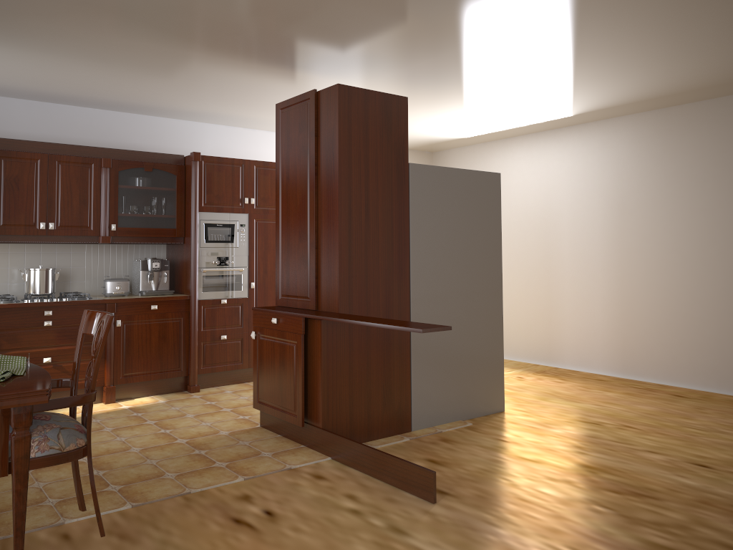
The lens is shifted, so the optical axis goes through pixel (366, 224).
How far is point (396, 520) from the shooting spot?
108 inches

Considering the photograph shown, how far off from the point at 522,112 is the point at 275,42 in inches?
110

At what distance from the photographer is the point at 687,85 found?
492 cm

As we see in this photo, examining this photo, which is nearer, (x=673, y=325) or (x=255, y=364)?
(x=255, y=364)

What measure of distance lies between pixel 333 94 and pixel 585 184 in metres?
3.39

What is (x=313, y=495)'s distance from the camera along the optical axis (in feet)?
9.95

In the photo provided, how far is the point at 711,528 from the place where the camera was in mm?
2642

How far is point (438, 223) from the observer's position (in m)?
4.32

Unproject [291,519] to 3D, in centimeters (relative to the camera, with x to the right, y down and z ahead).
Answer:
(-33, 129, 276)

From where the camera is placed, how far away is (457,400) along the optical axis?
14.3 feet

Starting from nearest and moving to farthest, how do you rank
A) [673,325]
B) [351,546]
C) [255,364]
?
[351,546] < [255,364] < [673,325]

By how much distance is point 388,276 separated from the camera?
403 cm

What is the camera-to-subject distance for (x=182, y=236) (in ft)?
18.1

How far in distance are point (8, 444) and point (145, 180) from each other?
3635 mm

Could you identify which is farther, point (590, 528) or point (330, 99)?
point (330, 99)

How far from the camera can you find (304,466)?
11.3 ft

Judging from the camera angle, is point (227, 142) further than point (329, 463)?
Yes

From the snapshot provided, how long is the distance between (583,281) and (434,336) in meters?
2.64

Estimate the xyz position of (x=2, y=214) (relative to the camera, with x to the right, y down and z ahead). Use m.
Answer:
(-2.69, -0.07, 4.68)

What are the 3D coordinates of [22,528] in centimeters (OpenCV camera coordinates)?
(-100, 89, 185)

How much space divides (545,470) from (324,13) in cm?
272

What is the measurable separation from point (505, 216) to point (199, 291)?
3467 mm

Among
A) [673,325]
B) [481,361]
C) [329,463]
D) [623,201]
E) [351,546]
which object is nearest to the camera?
[351,546]
